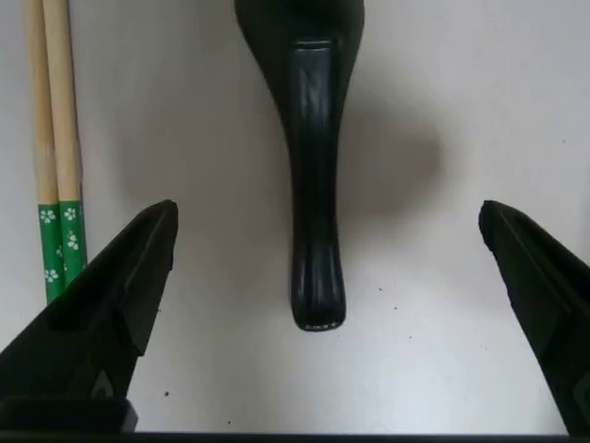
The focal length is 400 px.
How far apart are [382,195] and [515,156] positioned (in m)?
0.059

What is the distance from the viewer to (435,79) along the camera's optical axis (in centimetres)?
15.9

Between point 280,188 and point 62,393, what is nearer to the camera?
point 62,393

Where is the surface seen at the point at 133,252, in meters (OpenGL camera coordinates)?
(-0.039, -0.008, -0.098)

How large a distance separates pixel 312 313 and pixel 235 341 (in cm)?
5.1

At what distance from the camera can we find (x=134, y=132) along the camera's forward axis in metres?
0.163

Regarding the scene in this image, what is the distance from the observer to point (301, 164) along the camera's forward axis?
144 millimetres

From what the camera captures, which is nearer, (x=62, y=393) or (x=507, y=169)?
(x=62, y=393)

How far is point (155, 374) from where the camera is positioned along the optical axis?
190mm

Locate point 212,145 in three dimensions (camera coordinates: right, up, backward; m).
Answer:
(-0.034, 0.031, -0.164)

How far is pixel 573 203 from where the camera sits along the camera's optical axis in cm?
17.4

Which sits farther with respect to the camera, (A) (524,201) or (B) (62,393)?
(A) (524,201)

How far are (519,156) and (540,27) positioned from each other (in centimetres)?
5.1

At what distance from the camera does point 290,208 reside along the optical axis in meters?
0.171

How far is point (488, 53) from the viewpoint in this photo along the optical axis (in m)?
0.157

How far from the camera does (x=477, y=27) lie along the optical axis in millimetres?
155

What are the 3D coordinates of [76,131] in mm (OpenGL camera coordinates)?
(-88, 36, -162)

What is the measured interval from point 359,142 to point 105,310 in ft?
0.385

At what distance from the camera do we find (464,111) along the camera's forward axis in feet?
0.533

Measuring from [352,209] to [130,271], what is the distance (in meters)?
0.103

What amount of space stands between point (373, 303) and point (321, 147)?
81 millimetres
